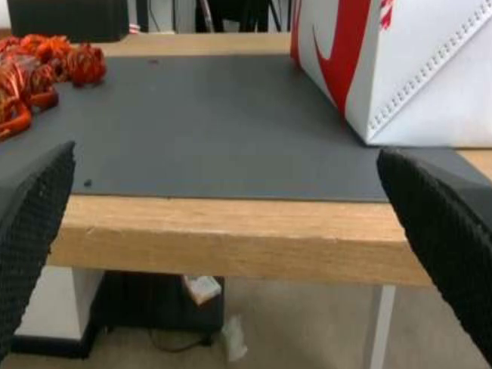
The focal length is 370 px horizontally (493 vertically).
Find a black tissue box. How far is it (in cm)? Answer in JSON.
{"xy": [91, 17], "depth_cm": 75.5}
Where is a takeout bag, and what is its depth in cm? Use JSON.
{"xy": [423, 13], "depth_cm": 25.1}
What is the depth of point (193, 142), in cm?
30.2
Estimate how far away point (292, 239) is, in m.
0.19
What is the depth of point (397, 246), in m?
0.18
